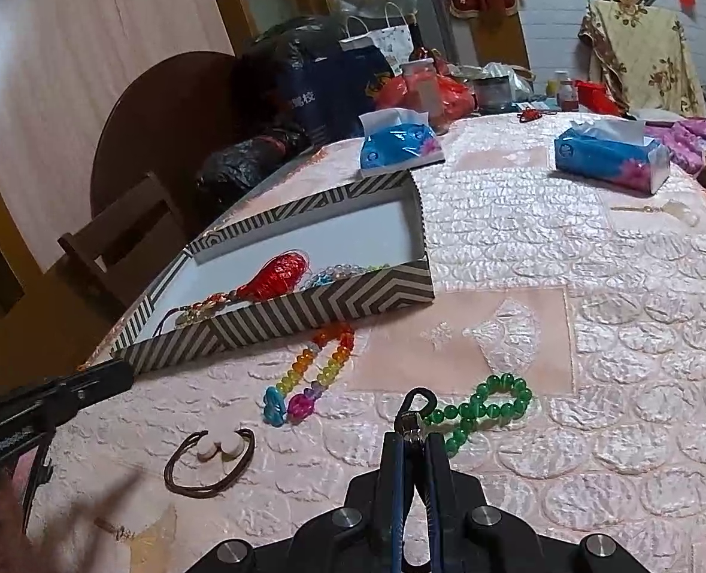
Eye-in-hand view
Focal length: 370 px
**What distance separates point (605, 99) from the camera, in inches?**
About 50.4 in

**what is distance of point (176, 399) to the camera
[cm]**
About 27.7 cm

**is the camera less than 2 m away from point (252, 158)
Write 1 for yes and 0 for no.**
1

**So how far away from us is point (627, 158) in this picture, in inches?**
About 12.3 in

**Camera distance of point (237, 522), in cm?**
About 16.6 cm

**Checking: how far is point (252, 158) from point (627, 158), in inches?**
About 38.1 in

